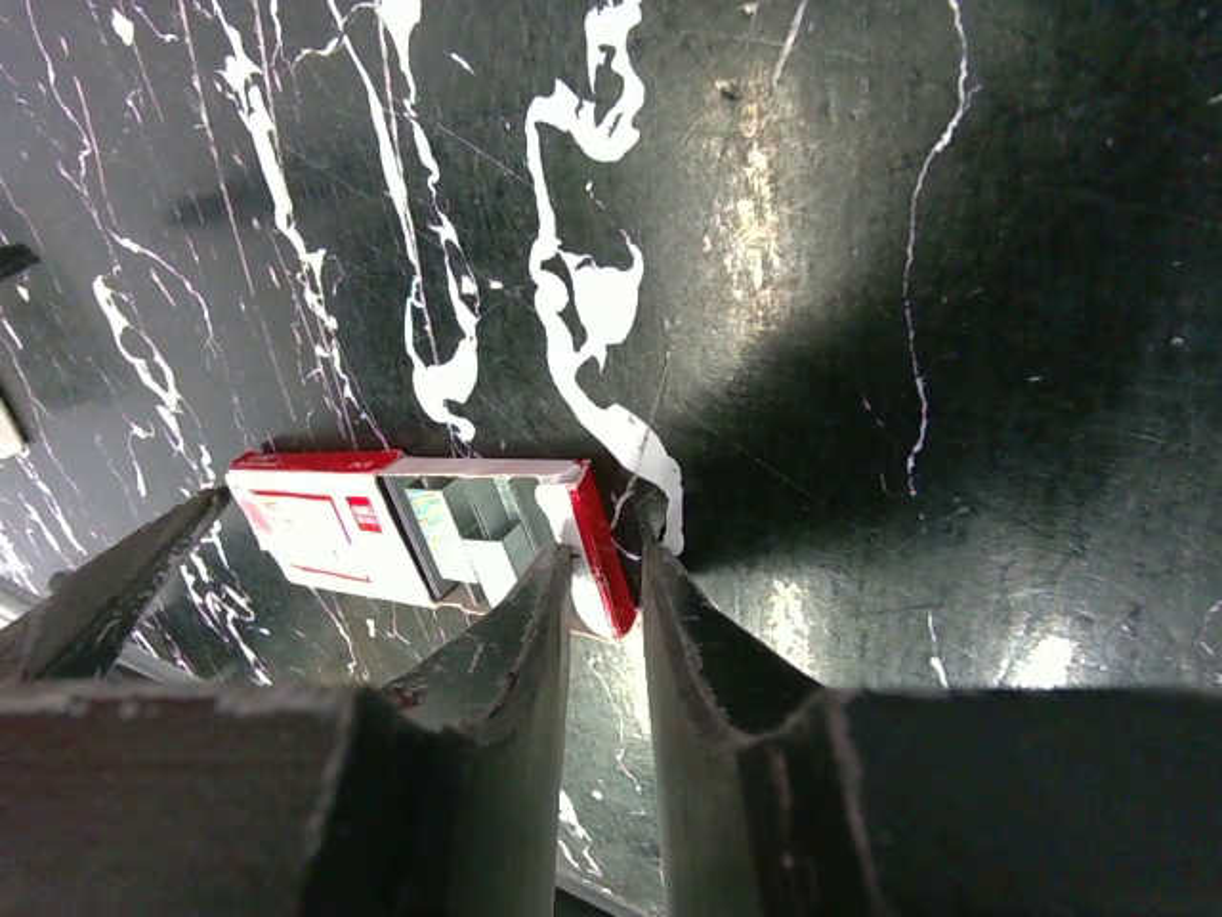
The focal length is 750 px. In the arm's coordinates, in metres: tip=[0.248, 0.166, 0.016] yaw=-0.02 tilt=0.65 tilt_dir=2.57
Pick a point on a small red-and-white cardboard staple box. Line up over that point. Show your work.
Small red-and-white cardboard staple box: pixel (325, 511)
Going straight down, the gripper lands at: (609, 564)
Gap right in the picture ≈ -0.081 m
Gap up in the picture ≈ -0.013 m (measured in the arm's xy plane; from this camera angle, the point appears above the landing spot)
Picture right, in the arm's axes = (cos(yaw), sin(yaw)) = (cos(-0.02), sin(-0.02)) = (1.000, -0.020)
Picture up, in the arm's axes = (-sin(yaw), cos(yaw)) = (0.020, 1.000)
Move = gap right · picture right + gap up · picture up = -0.081 · (1.000, -0.020) + (-0.013) · (0.020, 1.000) = (-0.081, -0.011) m
New position = tip + move = (0.248, 0.166) + (-0.081, -0.011) = (0.167, 0.155) m
Length of the move = √((-0.081)² + (-0.011)²) = 0.082 m
Lined up before the move (within 0.02 m)? 0.082 ≥ 0.02, so no
